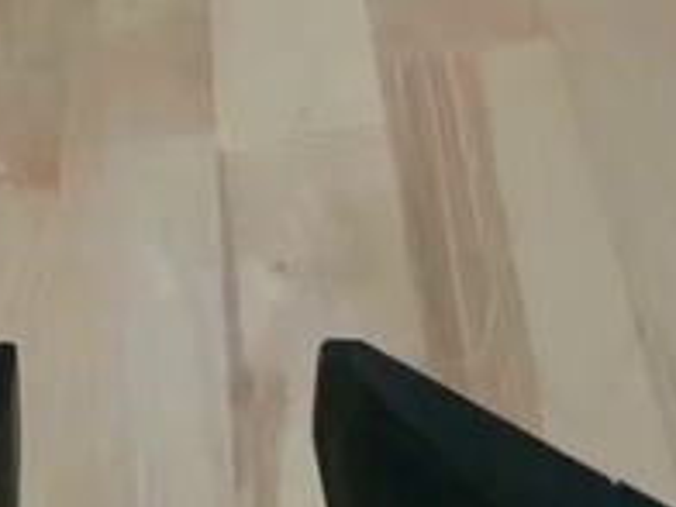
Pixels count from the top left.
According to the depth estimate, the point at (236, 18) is 34.5 cm from the camera.
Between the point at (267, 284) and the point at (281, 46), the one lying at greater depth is the point at (281, 46).
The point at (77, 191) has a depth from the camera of 31.6 cm.
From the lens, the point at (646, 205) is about 29.4 cm away.
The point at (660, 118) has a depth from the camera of 30.7 cm.
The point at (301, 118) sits 32.1 cm from the camera.
